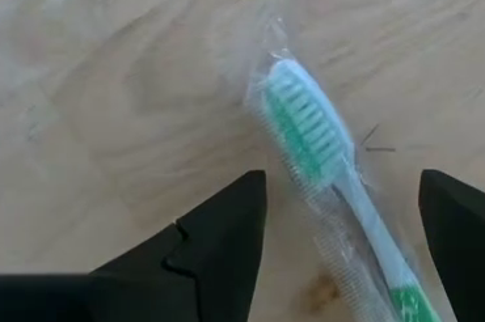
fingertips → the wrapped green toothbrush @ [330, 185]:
3 mm
